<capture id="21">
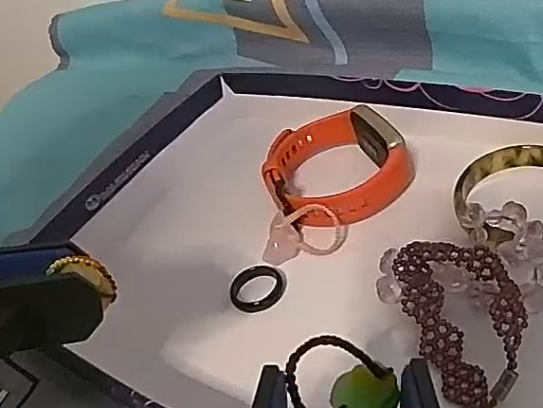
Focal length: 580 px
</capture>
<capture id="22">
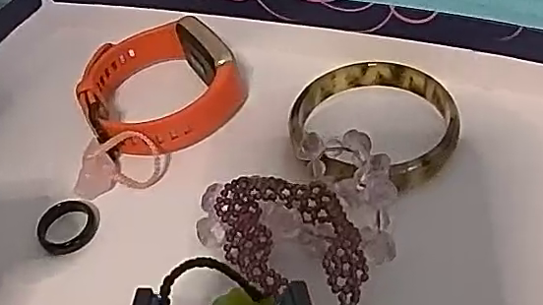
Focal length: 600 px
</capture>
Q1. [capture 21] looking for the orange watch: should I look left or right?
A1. Right.

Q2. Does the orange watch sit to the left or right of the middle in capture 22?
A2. Left.

